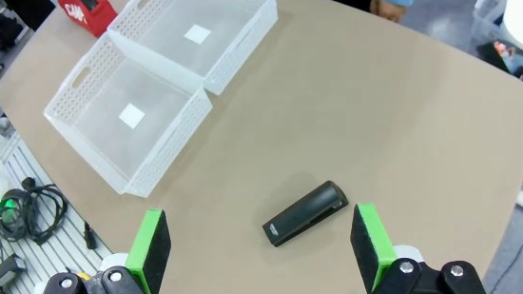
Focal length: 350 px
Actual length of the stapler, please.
11.6 centimeters.
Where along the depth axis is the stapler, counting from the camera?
42.5 centimeters.
